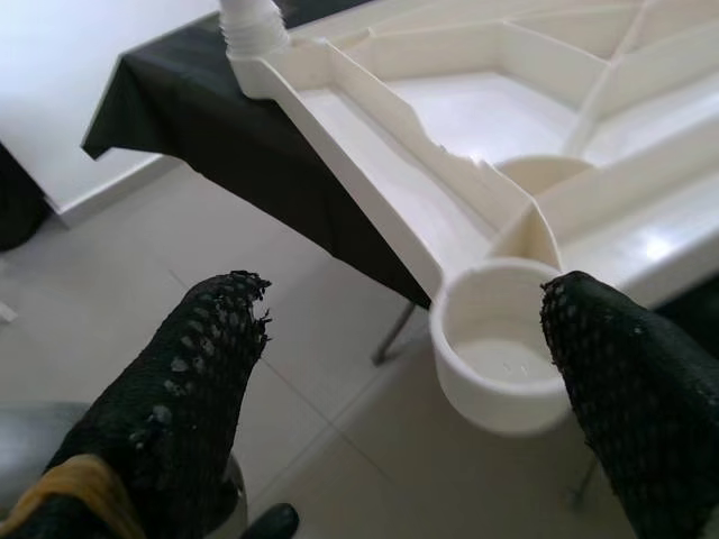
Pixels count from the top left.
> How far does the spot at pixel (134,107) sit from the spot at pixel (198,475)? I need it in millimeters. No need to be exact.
631
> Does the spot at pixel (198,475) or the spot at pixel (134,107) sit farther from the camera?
spot at pixel (134,107)
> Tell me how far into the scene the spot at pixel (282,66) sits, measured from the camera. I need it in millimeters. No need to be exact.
380
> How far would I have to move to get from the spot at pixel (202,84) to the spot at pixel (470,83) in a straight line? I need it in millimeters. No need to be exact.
286
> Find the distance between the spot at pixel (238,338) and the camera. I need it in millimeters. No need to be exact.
86
